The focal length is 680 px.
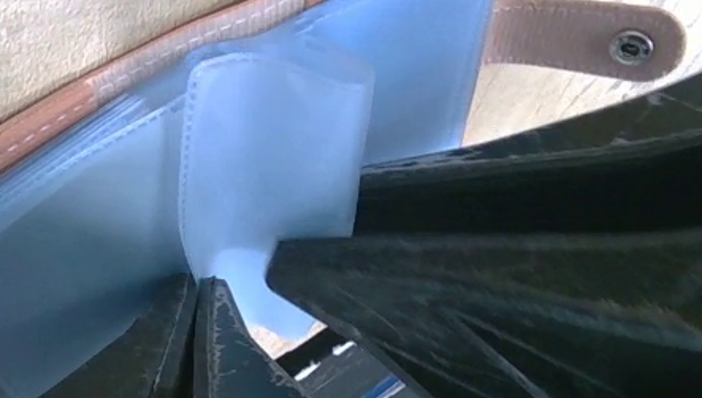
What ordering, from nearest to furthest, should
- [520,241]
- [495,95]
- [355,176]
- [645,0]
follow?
1. [520,241]
2. [355,176]
3. [495,95]
4. [645,0]

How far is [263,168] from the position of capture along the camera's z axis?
13.8 cm

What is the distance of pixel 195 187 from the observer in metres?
0.128

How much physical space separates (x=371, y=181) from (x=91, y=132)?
0.064m

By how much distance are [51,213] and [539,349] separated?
0.086 metres

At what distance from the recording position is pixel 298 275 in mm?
136

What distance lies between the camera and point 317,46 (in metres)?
0.134

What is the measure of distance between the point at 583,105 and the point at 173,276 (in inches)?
8.75

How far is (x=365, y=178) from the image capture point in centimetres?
14.9

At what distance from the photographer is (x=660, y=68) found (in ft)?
0.577

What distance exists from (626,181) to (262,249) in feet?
0.232

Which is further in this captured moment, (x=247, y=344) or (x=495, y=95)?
(x=495, y=95)

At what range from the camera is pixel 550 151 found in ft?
0.440

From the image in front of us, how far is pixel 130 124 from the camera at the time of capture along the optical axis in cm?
10.8

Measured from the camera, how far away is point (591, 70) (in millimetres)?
184

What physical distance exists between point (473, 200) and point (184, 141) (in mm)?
60

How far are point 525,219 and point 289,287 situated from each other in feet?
0.159

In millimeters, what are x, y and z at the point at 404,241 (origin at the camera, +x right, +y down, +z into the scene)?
(9, 8, 132)

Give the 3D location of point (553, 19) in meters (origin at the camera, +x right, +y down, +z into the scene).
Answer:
(0.050, -0.045, 0.181)

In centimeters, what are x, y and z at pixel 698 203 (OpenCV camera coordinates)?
(5.9, 0.1, 13.0)

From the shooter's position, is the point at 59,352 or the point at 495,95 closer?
the point at 59,352

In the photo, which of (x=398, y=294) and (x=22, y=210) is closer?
(x=22, y=210)

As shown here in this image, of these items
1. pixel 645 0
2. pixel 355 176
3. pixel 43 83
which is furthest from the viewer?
pixel 645 0
